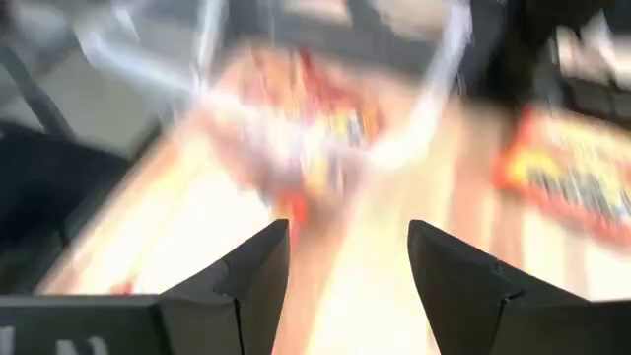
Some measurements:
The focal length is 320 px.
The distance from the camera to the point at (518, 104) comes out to 41.6 cm.
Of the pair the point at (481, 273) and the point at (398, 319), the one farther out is the point at (398, 319).
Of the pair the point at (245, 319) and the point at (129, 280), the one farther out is the point at (129, 280).
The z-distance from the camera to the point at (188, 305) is 4.2 cm.
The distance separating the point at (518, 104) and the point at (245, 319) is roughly 46.3 cm.
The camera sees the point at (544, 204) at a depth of 33.6 cm.
